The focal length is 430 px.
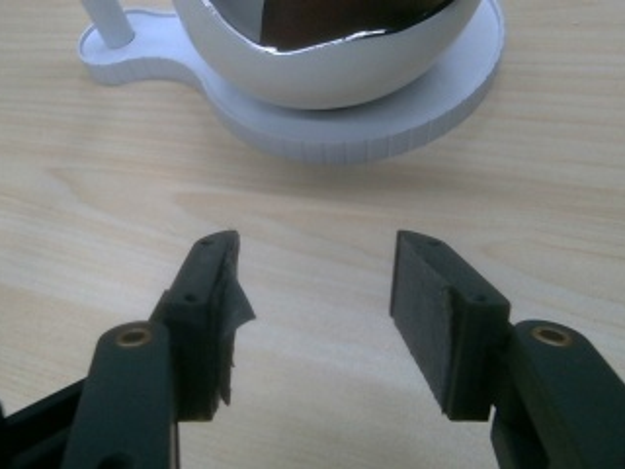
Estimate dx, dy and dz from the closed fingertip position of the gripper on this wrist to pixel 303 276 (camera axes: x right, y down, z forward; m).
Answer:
(-0.003, 0.012, 0.070)

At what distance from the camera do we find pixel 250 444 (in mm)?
152

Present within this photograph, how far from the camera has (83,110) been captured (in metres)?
0.253

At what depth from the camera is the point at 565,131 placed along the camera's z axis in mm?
206

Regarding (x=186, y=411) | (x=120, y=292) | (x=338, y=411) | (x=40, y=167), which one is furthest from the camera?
(x=40, y=167)

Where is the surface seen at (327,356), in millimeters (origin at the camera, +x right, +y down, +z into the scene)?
(5, 47, 165)

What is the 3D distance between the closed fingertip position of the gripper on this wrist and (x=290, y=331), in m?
0.068

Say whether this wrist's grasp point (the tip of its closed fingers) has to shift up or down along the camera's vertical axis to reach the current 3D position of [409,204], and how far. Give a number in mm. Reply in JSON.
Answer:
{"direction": "up", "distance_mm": 20}

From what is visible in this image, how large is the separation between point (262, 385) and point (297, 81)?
0.118m

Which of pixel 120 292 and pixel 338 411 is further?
pixel 120 292

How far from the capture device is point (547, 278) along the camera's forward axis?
17.3 centimetres

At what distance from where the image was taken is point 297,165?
0.700ft

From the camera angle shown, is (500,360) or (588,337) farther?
(588,337)

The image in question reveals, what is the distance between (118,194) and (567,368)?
210 millimetres

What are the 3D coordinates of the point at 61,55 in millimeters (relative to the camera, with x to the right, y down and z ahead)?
(-178, -127, 285)

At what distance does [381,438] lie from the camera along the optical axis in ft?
0.490

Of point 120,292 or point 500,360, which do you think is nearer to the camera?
point 500,360

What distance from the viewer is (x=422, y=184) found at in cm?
20.0

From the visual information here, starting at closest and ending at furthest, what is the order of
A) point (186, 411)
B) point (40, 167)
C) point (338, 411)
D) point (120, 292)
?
point (186, 411) → point (338, 411) → point (120, 292) → point (40, 167)

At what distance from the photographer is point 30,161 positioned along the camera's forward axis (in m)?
0.236

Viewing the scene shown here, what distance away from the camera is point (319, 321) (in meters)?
0.173

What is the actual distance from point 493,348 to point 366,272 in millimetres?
105

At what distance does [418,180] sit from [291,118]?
6.8 centimetres

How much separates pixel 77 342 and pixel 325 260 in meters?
0.115

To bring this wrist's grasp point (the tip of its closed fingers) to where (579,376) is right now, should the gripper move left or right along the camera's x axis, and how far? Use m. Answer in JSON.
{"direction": "right", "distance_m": 0.038}

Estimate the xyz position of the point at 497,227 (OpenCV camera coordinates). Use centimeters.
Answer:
(7.7, -0.3, 18.5)

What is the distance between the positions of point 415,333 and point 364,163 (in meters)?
0.128
